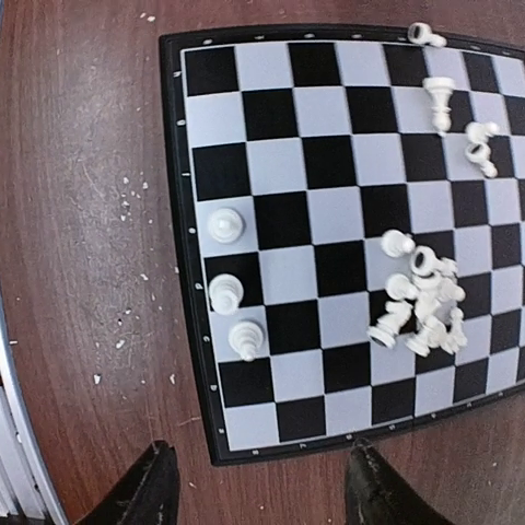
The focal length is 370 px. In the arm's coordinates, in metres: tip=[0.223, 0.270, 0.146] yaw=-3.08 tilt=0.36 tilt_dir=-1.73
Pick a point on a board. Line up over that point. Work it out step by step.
Board: at (299, 128)
Going straight down, the gripper lands at: (243, 340)
Gap right in the picture ≈ 0.036 m
Gap up in the picture ≈ 0.123 m
Picture right, in the arm's axes = (cos(yaw), sin(yaw)) = (cos(-3.08), sin(-3.08)) = (-0.998, -0.062)
Picture up, in the arm's axes = (-sin(yaw), cos(yaw)) = (0.062, -0.998)
Move = gap right × picture right + gap up × picture up = 0.036 × (-0.998, -0.062) + 0.123 × (0.062, -0.998) = (-0.028, -0.125) m
Target = tip + move = (0.223, 0.270) + (-0.028, -0.125) = (0.195, 0.145) m
Distance to move = √((-0.028)² + (-0.125)²) = 0.128 m
Lined up already (within 0.02 m)? 0.128 ≥ 0.02, so no
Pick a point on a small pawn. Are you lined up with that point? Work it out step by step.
Small pawn: at (400, 289)
Going straight down, the gripper lands at: (243, 340)
Gap right in the picture ≈ 0.095 m
Gap up in the picture ≈ 0.028 m
Picture right, in the arm's axes = (cos(yaw), sin(yaw)) = (cos(-3.08), sin(-3.08)) = (-0.998, -0.062)
Picture up, in the arm's axes = (-sin(yaw), cos(yaw)) = (0.062, -0.998)
Move = gap right × picture right + gap up × picture up = 0.095 × (-0.998, -0.062) + 0.028 × (0.062, -0.998) = (-0.093, -0.034) m
Target = tip + move = (0.223, 0.270) + (-0.093, -0.034) = (0.130, 0.236) m
Distance to move = √((-0.093)² + (-0.034)²) = 0.099 m
Lined up (within 0.02 m)? 0.099 ≥ 0.02, so no
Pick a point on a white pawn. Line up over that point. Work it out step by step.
White pawn: at (396, 243)
Going straight down, the gripper lands at: (243, 340)
Gap right in the picture ≈ 0.094 m
Gap up in the picture ≈ 0.055 m
Picture right, in the arm's axes = (cos(yaw), sin(yaw)) = (cos(-3.08), sin(-3.08)) = (-0.998, -0.062)
Picture up, in the arm's axes = (-sin(yaw), cos(yaw)) = (0.062, -0.998)
Move = gap right × picture right + gap up × picture up = 0.094 × (-0.998, -0.062) + 0.055 × (0.062, -0.998) = (-0.090, -0.061) m
Target = tip + move = (0.223, 0.270) + (-0.090, -0.061) = (0.133, 0.209) m
Distance to move = √((-0.090)² + (-0.061)²) = 0.109 m
Lined up already (within 0.02 m)? 0.109 ≥ 0.02, so no
